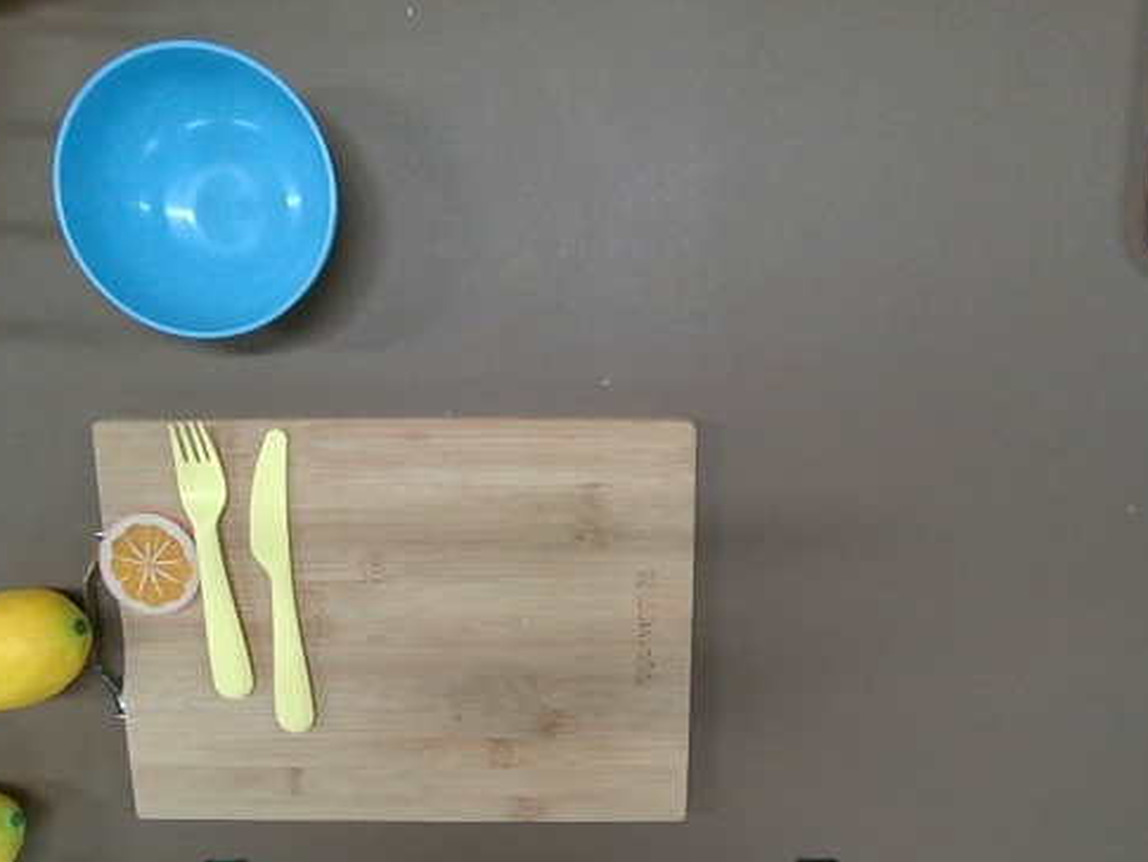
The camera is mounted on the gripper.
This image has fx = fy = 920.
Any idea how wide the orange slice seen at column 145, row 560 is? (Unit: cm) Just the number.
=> 5.4
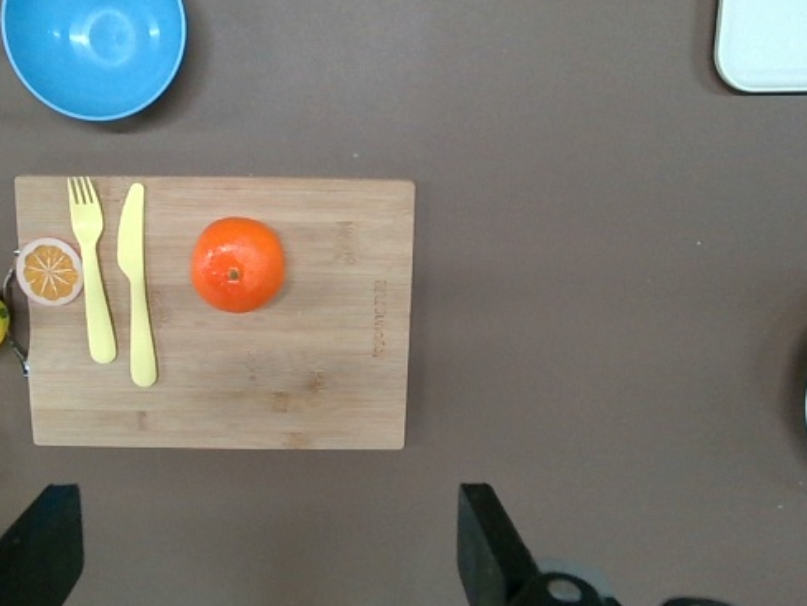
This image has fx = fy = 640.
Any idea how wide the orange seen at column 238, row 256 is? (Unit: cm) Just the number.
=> 7.0
